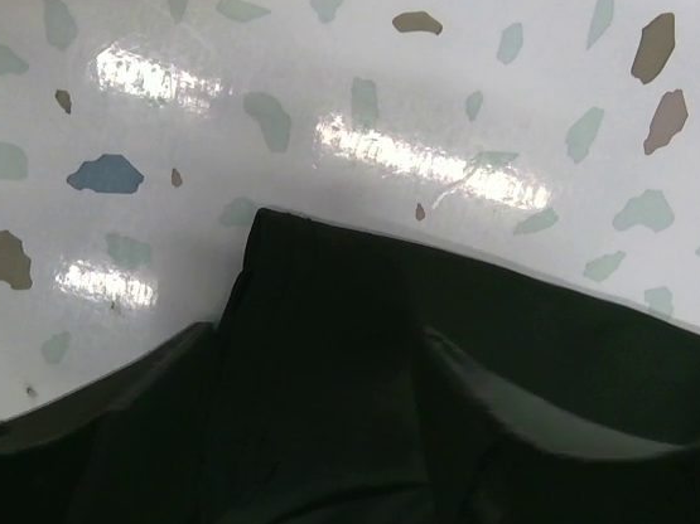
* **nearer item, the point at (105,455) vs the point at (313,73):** point at (105,455)
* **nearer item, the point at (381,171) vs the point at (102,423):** point at (102,423)
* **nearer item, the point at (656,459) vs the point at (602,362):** point at (656,459)
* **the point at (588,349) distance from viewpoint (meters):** 0.166
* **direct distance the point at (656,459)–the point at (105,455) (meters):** 0.075
